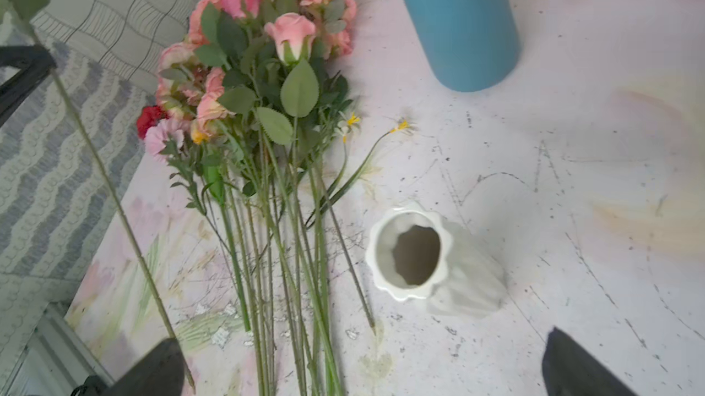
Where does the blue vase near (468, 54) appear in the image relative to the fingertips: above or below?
In the image, the blue vase near (468, 54) is above the fingertips.
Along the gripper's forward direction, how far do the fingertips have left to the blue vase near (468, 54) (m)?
Measured along the approach axis, the fingertips are short of the blue vase near (468, 54) by 0.299 m.
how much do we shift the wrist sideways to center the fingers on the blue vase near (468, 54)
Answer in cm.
In the left-right direction, the blue vase near (468, 54) is displaced from the claw by 10.4 cm right.
